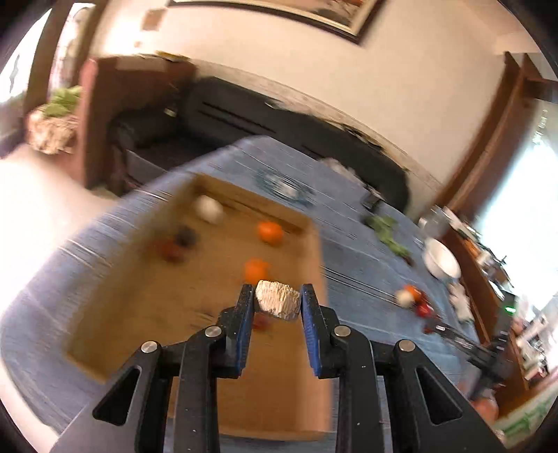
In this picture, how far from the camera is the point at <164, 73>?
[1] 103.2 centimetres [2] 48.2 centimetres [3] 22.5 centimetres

[1] 103.2 centimetres

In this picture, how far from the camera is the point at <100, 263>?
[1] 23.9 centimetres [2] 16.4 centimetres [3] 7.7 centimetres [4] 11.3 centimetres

[2] 16.4 centimetres

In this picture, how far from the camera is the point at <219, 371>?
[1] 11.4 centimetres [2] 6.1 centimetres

[2] 6.1 centimetres

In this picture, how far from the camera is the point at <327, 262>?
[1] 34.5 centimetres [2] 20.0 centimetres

[1] 34.5 centimetres

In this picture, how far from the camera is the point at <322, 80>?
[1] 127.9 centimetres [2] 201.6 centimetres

[1] 127.9 centimetres

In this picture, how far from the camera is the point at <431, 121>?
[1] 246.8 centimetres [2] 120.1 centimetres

[2] 120.1 centimetres

